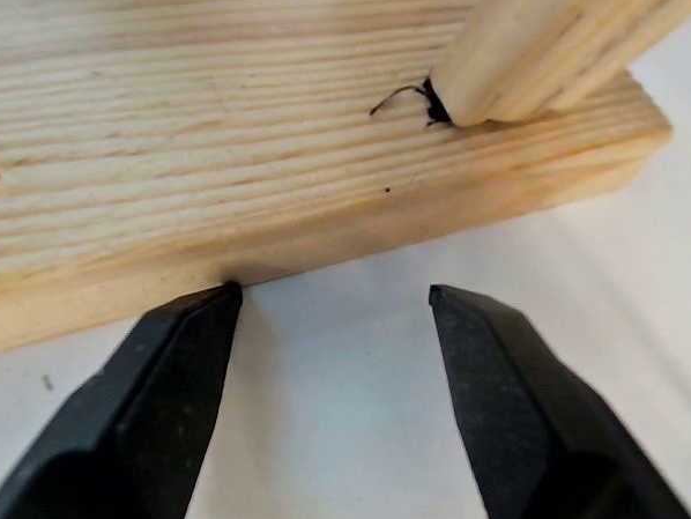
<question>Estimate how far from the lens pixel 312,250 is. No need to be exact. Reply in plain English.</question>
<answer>Its depth is about 0.10 m.</answer>
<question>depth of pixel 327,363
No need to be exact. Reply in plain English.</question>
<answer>It's 0.10 m away.</answer>
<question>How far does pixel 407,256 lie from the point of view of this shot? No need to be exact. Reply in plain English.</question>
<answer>About 0.12 m.</answer>
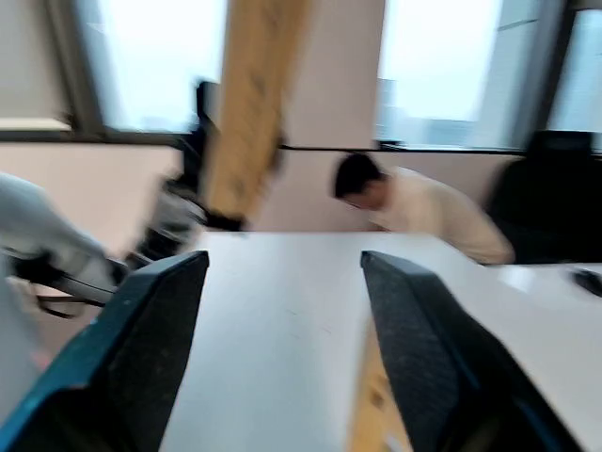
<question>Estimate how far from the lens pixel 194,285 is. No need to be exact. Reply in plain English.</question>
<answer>Its depth is about 0.09 m.</answer>
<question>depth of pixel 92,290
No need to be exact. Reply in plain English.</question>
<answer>It's 0.38 m away.</answer>
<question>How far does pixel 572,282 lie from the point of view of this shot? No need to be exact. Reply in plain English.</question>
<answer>About 0.68 m.</answer>
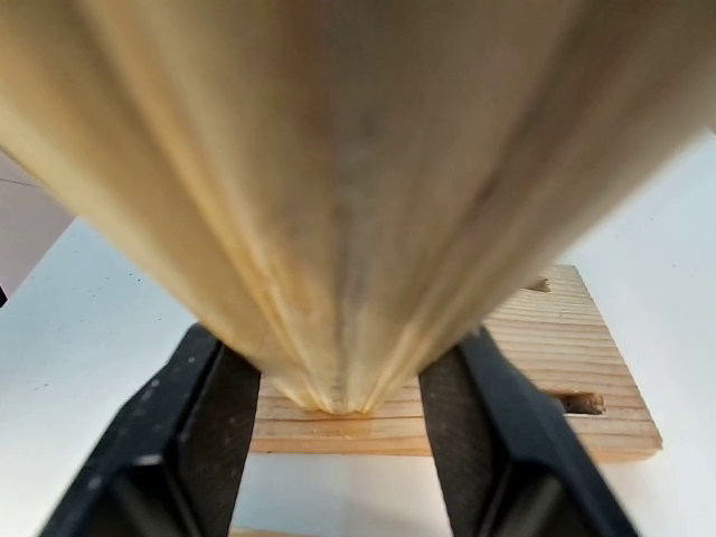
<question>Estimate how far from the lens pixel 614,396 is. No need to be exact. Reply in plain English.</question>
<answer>Its depth is about 0.12 m.</answer>
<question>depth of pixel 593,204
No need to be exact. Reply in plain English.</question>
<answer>It's 0.06 m away.</answer>
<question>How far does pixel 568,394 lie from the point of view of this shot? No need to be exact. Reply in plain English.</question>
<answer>About 0.12 m.</answer>
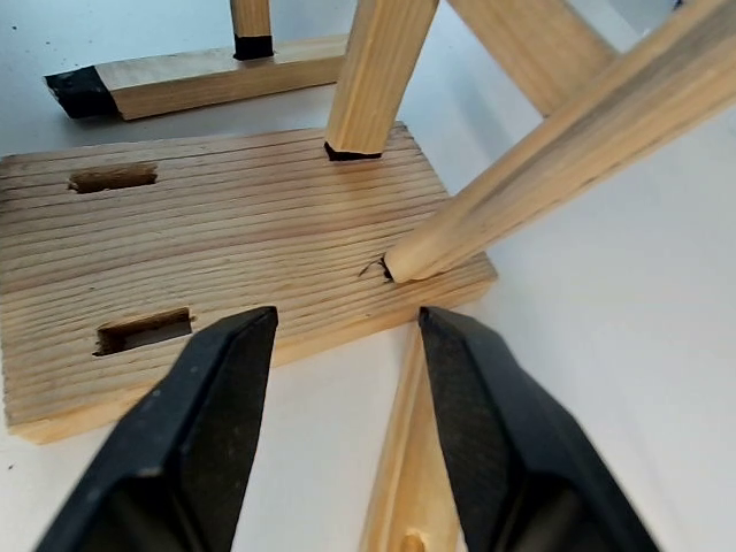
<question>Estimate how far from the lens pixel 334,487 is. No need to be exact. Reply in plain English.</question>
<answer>Its depth is about 0.15 m.</answer>
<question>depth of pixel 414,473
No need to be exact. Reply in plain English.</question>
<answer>It's 0.15 m away.</answer>
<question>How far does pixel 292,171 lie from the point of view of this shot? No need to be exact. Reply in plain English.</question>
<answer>About 0.20 m.</answer>
